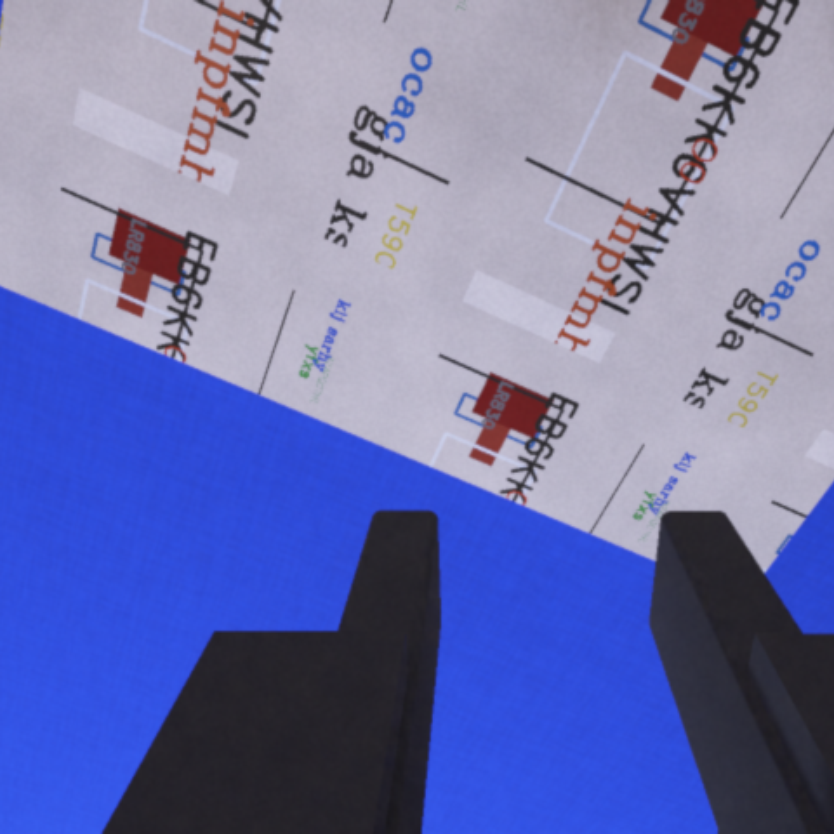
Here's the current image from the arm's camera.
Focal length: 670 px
**What's the left/right, up/down, in/out move that gets the jaws onto the book? No need to be exact. Spell it out.**
Left: one millimetre, up: forty-nine millimetres, forward: fifty-four millimetres

**Tell me the sideways offset of the surface at (106, 377) relative to the end effector. No need to be exact. Spell it out.**
Left: one hundred ten millimetres

**From fingertips to the surface at (191, 86), what's the distance? No need to be exact. Spell it out.**
One hundred eighteen millimetres

**What's the camera's distance to the surface at (106, 377)? No need to be exact. Spell it out.**
One hundred seventy-six millimetres

